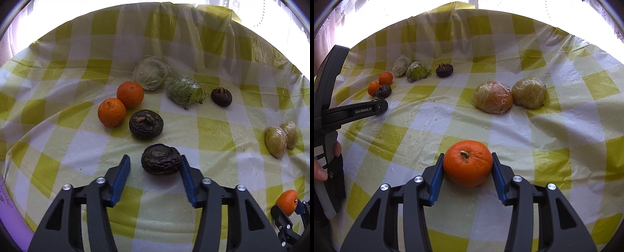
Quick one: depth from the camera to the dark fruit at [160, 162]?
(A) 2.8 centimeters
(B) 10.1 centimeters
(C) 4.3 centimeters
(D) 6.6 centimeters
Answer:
B
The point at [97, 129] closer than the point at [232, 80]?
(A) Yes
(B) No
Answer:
A
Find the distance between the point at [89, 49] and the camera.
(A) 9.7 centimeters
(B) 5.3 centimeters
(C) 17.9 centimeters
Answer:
C
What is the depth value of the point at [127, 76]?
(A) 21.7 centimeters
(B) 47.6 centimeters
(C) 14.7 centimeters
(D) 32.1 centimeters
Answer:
A
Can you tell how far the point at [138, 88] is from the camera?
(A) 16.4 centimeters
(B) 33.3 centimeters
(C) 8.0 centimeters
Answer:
A
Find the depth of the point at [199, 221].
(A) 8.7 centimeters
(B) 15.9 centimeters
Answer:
A
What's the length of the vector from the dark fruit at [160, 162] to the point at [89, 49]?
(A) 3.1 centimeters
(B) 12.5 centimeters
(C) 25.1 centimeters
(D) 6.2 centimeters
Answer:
C
